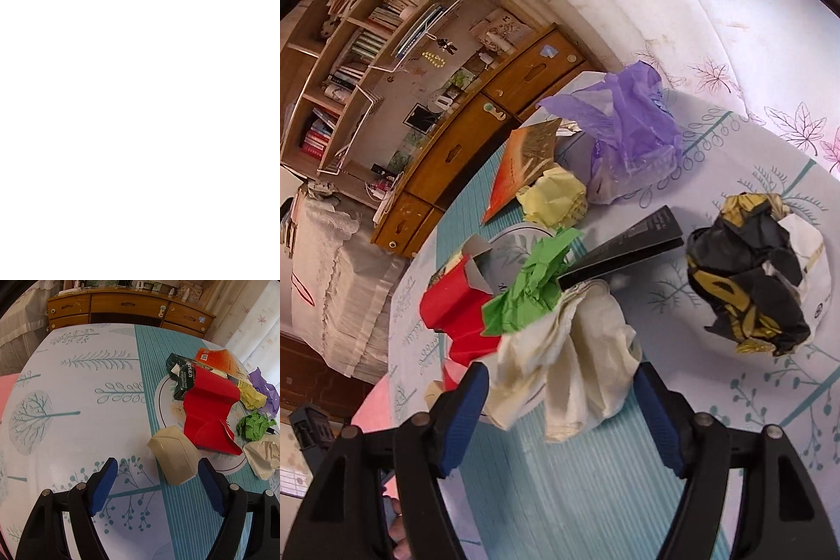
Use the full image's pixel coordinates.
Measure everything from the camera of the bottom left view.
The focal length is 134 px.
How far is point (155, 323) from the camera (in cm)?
61.7
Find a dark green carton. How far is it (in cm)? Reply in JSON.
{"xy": [180, 377], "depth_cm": 15.7}
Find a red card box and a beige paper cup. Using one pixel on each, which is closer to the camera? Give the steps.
Red card box: at (208, 413), depth ~ 17.1 cm
Beige paper cup: at (174, 454), depth ~ 11.8 cm
Depths: 11.8 < 17.1
Closer: beige paper cup
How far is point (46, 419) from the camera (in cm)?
11.5
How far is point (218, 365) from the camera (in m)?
0.238
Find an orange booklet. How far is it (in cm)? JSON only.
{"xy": [217, 360], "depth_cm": 24.4}
